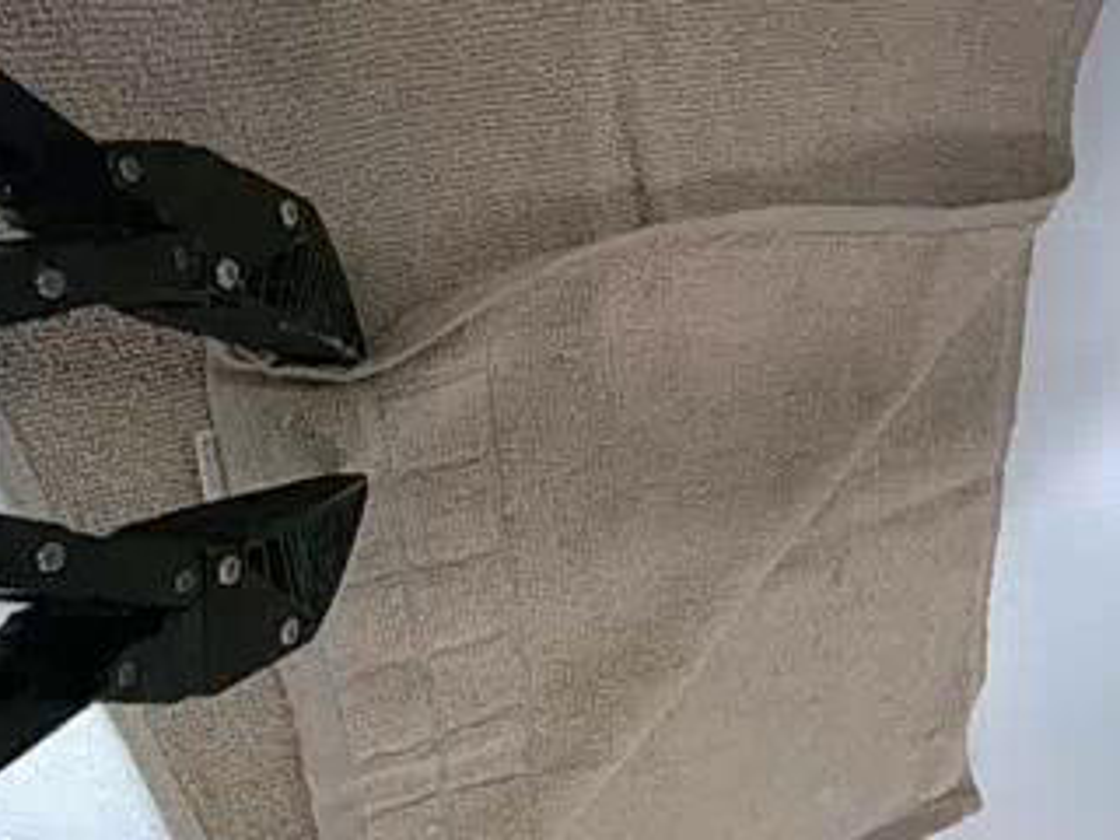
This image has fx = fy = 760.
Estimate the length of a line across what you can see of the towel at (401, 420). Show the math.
True size: about 33.7 cm
Opposite edges: (8, 420), (1009, 420)
Size in the image = 1009 - 8 = 1001 px
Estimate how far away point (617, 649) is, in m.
0.271
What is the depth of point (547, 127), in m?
0.204
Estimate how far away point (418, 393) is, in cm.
21.2
